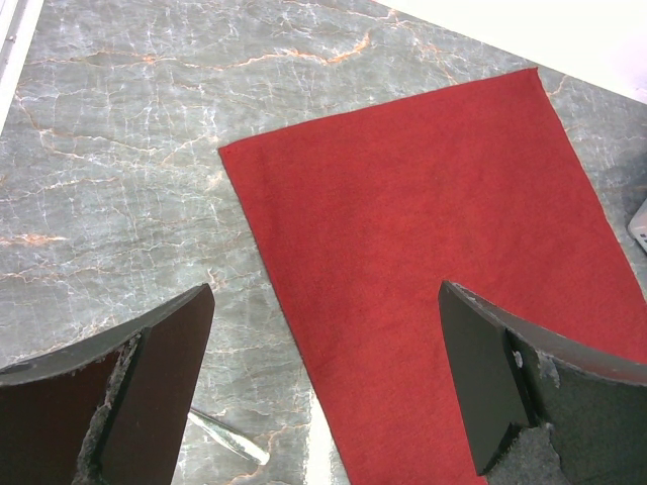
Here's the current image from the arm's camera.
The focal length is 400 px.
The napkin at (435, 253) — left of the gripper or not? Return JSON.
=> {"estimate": false}
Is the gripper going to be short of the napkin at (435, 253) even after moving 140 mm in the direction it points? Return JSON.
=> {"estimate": true}
